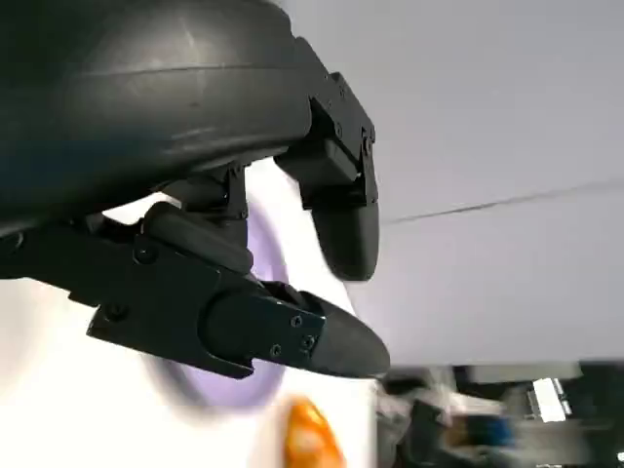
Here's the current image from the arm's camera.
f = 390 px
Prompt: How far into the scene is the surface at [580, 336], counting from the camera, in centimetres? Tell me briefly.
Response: From the lens, the surface at [580, 336] is about 68.7 cm away.

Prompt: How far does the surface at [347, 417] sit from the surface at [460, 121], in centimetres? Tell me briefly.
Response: Going straight from the surface at [460, 121] to the surface at [347, 417] covers 46.5 cm.

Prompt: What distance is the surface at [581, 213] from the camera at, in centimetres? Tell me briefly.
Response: From the viewpoint of this photo, the surface at [581, 213] is 55.6 cm away.

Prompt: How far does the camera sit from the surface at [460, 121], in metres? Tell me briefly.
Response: The camera sees the surface at [460, 121] at a depth of 0.523 m.

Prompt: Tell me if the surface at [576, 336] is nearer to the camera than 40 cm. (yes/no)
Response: no

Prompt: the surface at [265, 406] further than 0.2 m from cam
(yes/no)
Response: yes

